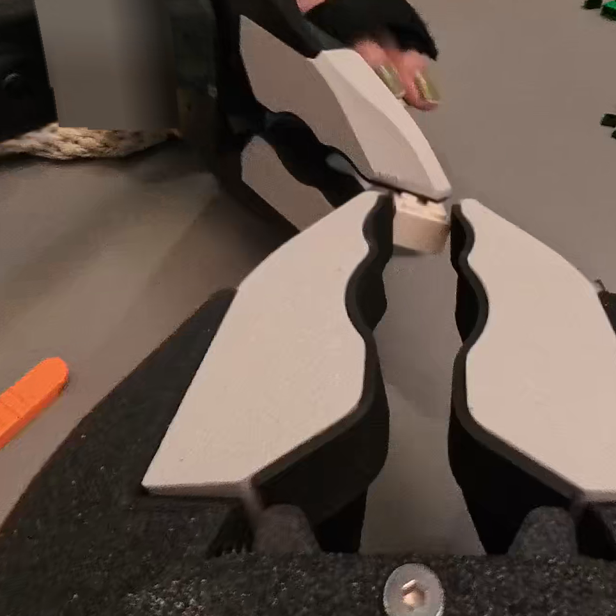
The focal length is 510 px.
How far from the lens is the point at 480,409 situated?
0.234 feet

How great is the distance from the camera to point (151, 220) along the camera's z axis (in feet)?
0.922

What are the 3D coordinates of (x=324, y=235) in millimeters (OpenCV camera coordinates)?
(5, -16, 110)

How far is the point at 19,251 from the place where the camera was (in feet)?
0.943

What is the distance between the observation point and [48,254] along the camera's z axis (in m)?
0.282

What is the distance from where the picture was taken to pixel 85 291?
260mm

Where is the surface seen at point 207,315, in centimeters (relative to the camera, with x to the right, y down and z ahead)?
(-1.6, 0.0, 9.5)

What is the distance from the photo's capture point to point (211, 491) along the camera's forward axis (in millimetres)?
70

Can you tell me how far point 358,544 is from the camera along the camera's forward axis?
0.541ft

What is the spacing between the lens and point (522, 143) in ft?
0.836

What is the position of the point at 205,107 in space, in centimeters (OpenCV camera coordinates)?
(-3.8, -8.0, 20.7)

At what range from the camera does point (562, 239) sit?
212 mm
